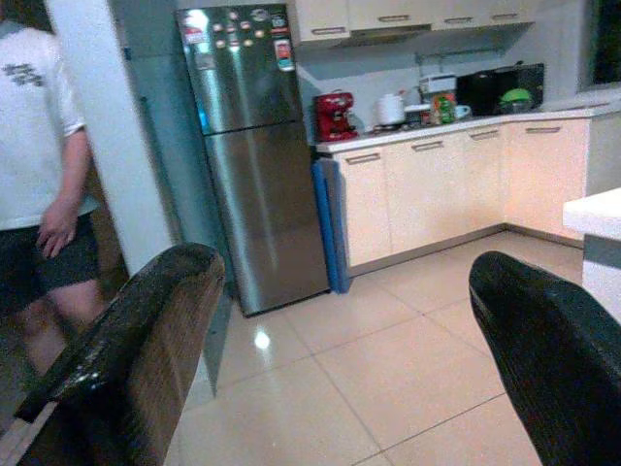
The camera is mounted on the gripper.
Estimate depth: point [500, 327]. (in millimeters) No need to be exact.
approximately 88 mm
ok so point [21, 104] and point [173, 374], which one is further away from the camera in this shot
point [21, 104]
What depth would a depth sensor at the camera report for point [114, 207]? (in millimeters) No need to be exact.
approximately 1040 mm
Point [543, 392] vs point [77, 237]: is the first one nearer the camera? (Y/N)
Y
